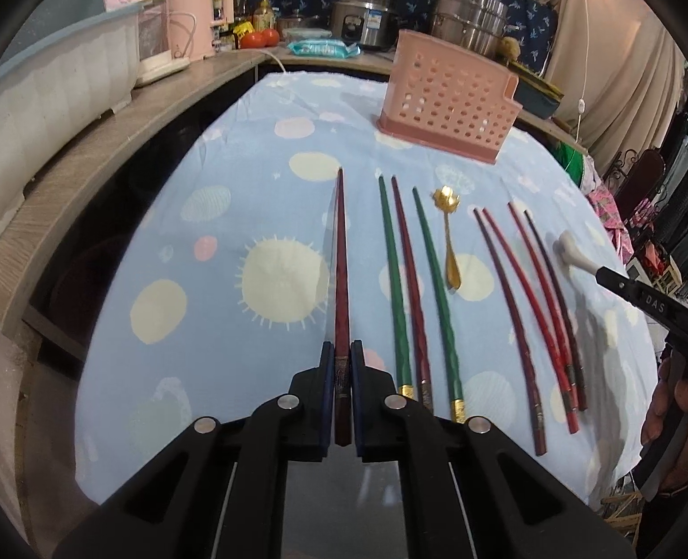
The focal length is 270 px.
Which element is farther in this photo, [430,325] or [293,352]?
[430,325]

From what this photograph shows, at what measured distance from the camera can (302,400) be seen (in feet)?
0.25

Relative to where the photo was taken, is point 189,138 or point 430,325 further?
point 189,138

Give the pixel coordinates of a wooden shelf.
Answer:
[97, 140]

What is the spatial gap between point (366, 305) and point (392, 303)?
0.02 metres

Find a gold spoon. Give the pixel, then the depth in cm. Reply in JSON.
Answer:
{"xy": [452, 272], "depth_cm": 20.3}

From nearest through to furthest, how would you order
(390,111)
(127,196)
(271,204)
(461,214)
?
1. (271,204)
2. (461,214)
3. (390,111)
4. (127,196)

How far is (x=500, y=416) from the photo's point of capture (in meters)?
0.14

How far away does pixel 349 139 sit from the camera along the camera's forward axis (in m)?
0.29

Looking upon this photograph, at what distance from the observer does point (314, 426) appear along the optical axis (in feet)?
0.21

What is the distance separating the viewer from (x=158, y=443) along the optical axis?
0.11 m

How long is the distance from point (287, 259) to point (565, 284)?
0.927 feet

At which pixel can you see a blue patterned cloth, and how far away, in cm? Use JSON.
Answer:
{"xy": [262, 221], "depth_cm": 20.6}

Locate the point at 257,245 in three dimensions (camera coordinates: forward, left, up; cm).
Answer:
(19.3, 6.4, 2.5)

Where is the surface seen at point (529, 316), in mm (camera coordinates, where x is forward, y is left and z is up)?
(193, -159, -32)

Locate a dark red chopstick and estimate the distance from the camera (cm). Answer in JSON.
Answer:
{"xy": [341, 274], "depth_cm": 18.1}

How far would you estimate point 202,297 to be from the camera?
0.16 meters

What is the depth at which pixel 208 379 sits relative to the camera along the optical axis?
0.450 feet

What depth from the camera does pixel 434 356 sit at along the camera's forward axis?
165 millimetres

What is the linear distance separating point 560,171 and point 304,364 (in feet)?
2.10

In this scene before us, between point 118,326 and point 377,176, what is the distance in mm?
266

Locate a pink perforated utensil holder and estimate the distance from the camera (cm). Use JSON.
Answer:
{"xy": [447, 106], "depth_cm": 27.3}
